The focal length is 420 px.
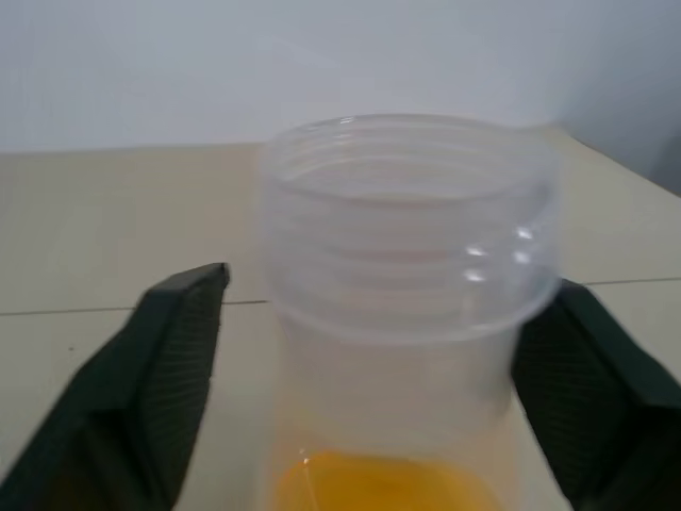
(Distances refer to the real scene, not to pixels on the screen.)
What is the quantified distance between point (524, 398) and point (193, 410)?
60 mm

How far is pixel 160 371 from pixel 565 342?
0.065 metres

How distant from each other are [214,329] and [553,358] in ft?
0.214

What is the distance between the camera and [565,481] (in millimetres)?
68

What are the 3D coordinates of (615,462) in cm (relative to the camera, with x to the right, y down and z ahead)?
(4.2, 3.1, 6.2)

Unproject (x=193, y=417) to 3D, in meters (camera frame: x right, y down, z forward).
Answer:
(-0.025, 0.029, 0.075)

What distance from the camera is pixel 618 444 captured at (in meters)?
0.061

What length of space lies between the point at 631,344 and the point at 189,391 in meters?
0.073

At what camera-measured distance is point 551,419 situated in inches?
2.74

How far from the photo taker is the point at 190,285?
7.7cm

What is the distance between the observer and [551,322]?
2.84 inches

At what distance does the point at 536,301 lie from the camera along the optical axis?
75 millimetres

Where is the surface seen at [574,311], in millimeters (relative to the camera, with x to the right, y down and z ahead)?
(41, 10, 71)

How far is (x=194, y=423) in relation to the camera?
0.075 metres

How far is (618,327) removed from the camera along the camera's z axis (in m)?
0.068

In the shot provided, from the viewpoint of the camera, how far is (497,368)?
0.080 metres
